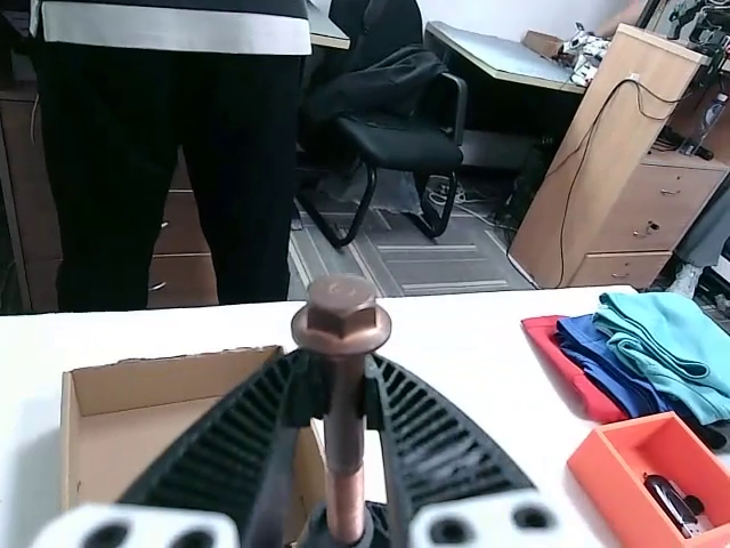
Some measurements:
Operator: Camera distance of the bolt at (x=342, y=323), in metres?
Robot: About 0.115 metres from the camera.
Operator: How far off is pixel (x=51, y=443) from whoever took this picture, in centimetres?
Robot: Around 37.1 centimetres.
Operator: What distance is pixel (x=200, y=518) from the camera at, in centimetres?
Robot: Approximately 7.3 centimetres.
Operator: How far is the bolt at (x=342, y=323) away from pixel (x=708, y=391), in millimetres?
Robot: It comes to 499 millimetres.
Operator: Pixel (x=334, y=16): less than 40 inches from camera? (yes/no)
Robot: No
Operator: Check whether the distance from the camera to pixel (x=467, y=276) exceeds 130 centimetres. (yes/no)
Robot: Yes
